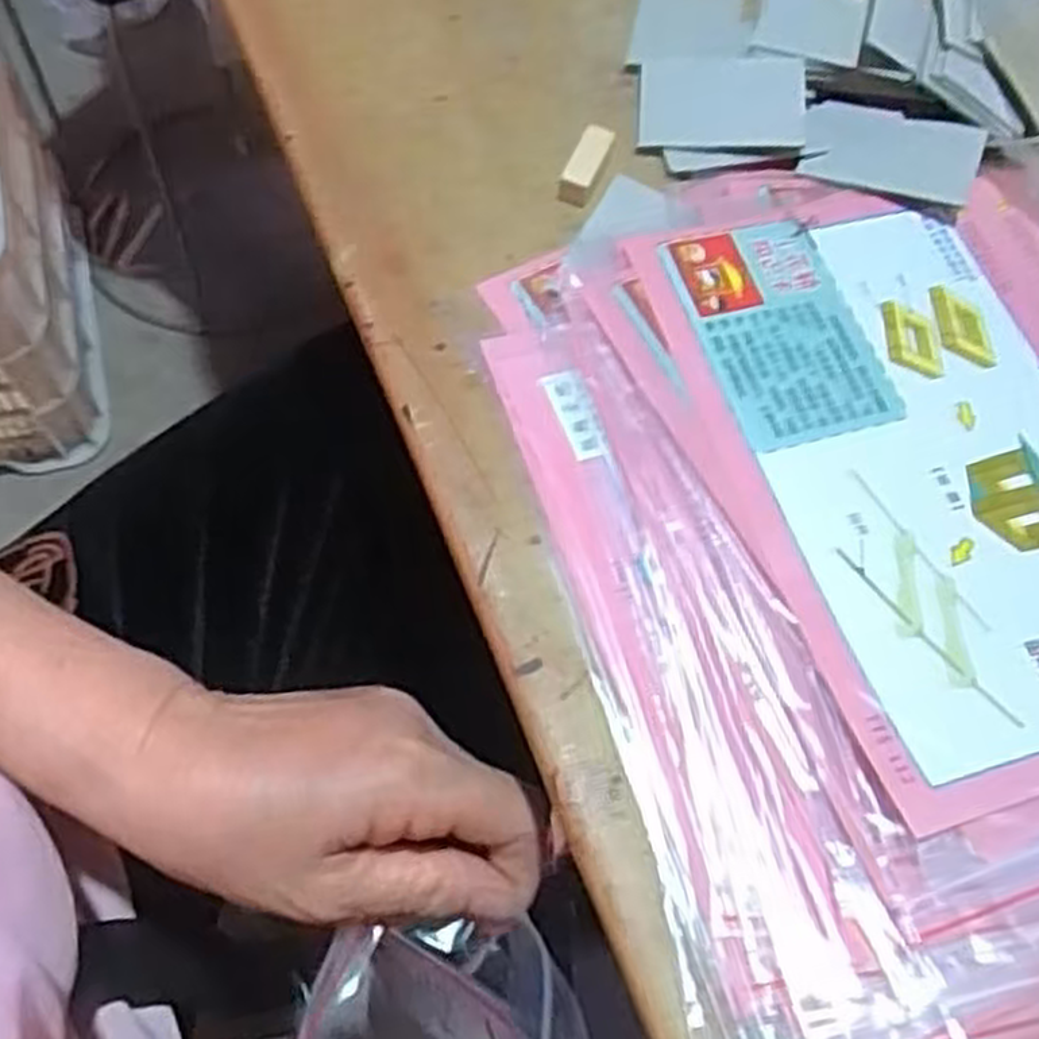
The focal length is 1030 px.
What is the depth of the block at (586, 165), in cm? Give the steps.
Endpoints: (604, 126), (566, 202)
Real size ≈ 3.1 cm
Size in the image = √((604 − 566)² + (202 − 126)²) = 85 px
Distance = focal length × real size / size in the image = 1030 × 3.1 / 85 = 37.6 cm
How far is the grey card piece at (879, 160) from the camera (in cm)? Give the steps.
Endpoints: (804, 135), (979, 168)
Real size ≈ 6.5 cm
Size in the image = √((979 − 804)² + (168 − 135)²) = 178 px
Distance = focal length × real size / size in the image = 1030 × 6.5 / 178 = 37.6 cm
